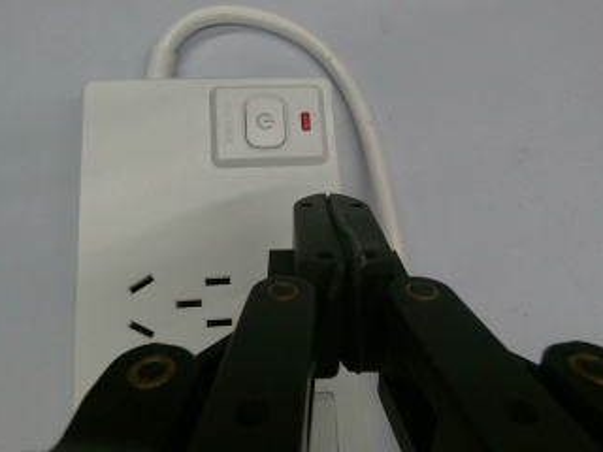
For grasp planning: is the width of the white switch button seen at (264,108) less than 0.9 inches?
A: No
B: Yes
B
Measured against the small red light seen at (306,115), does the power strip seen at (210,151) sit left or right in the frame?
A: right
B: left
B
